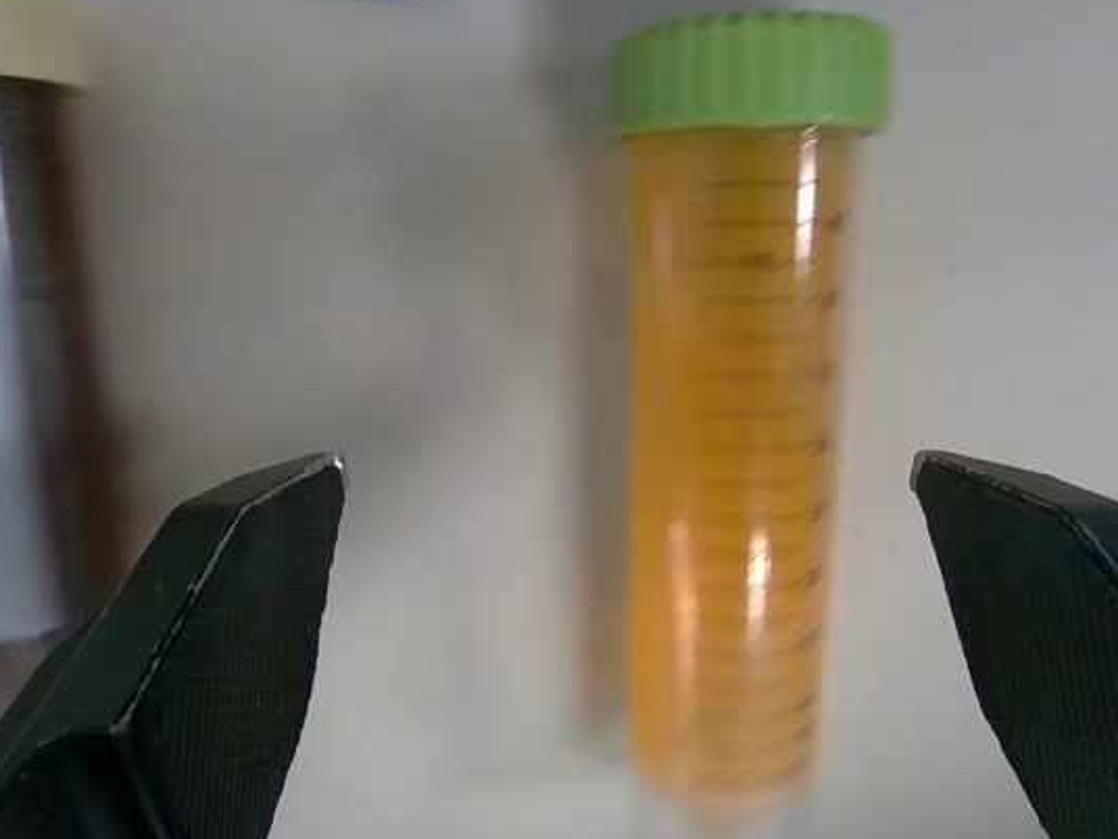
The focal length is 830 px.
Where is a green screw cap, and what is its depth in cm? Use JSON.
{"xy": [770, 67], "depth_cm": 10.4}
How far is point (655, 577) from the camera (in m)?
0.135
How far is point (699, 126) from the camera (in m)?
0.108
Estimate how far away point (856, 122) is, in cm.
11.0
